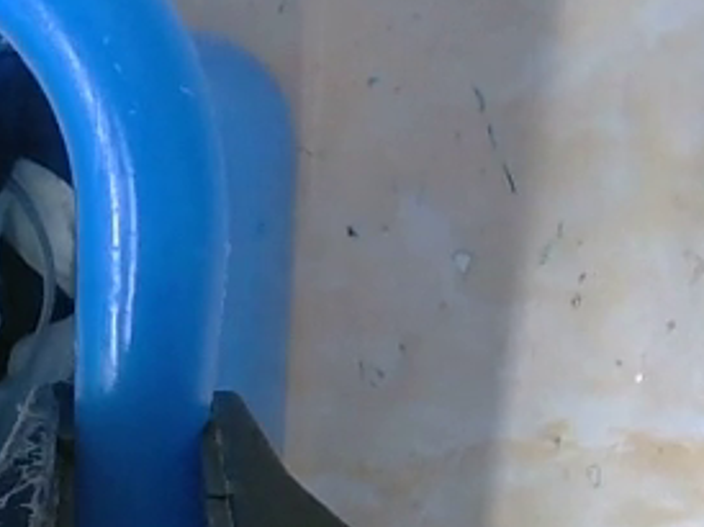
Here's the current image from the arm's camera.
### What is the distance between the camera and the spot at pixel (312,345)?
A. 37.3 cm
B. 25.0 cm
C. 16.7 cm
B. 25.0 cm

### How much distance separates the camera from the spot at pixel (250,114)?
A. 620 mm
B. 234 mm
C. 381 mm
B. 234 mm

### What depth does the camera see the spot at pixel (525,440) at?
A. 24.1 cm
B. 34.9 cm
A. 24.1 cm

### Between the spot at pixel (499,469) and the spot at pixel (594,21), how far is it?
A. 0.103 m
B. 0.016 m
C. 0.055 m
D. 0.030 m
A. 0.103 m

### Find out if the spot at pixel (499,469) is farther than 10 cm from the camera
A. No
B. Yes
B. Yes

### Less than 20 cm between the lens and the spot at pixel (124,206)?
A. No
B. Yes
B. Yes

